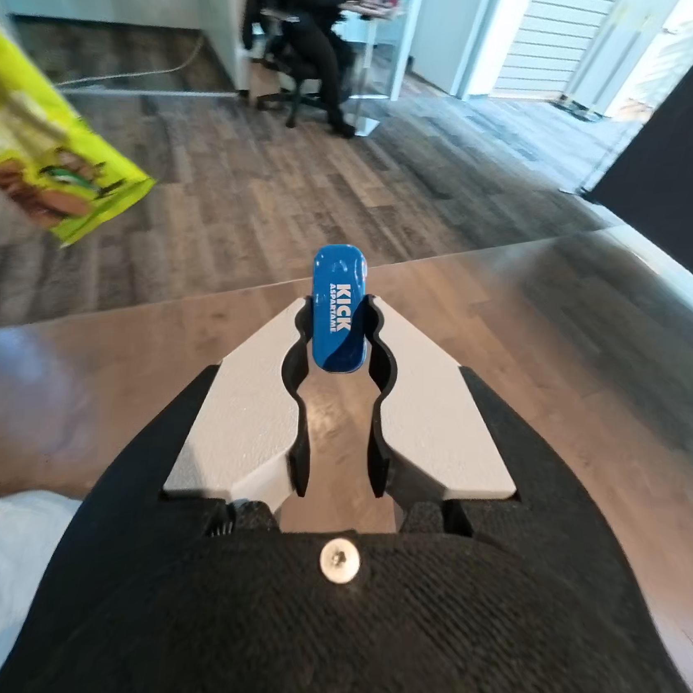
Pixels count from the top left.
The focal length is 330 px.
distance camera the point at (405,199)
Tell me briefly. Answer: The camera is 7.5 feet from the point at (405,199).
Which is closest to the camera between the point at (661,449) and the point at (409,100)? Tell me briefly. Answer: Looks like the point at (661,449).
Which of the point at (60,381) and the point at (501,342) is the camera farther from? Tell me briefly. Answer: Probably the point at (501,342).
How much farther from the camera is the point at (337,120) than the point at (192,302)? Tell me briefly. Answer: The point at (337,120) sits 3.9 feet further back.
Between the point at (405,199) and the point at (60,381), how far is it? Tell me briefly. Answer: About 7.1 feet, straight-line.
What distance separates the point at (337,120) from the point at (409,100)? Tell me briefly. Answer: ~4.8 feet
